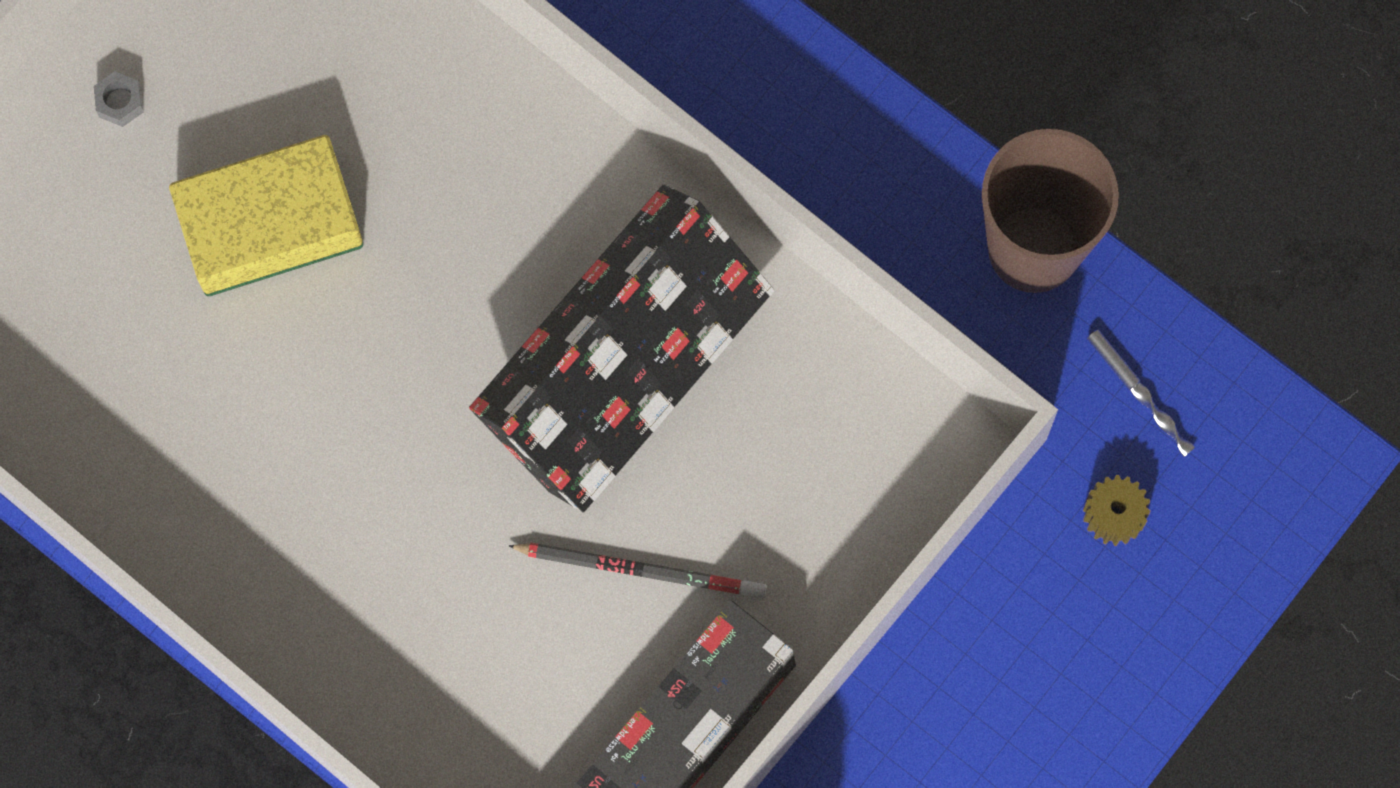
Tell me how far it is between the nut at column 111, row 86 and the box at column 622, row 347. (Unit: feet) 1.1 feet.
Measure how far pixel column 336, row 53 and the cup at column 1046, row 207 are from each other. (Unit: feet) 1.4 feet.
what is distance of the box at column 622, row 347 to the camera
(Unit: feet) 6.9 feet.
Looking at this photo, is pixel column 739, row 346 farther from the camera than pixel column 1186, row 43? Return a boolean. False
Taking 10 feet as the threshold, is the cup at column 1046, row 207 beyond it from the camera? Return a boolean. False
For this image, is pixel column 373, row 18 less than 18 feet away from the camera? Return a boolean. True
